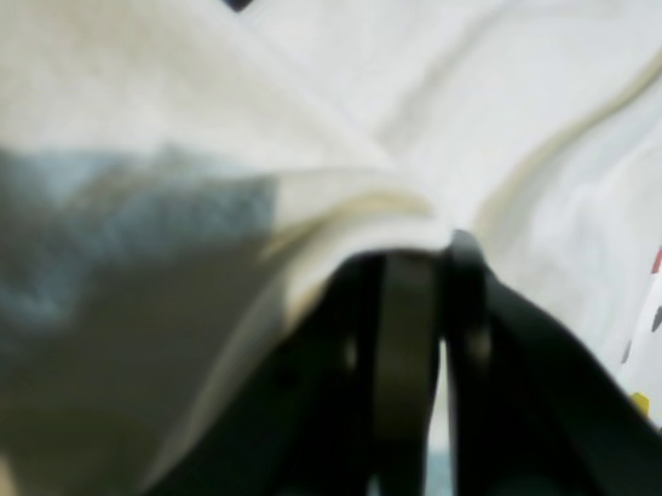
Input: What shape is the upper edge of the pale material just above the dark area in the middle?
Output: Curved, like an arch
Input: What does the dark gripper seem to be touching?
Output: White, cloth-like material
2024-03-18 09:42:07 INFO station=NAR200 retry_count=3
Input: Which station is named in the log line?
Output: The station named in the log line is NAR200.
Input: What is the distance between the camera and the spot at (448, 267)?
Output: Approximately 3.9 inches.
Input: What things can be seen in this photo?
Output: Folded white cloth-like material, a dark gripper, and small coloured marks at the right edge.
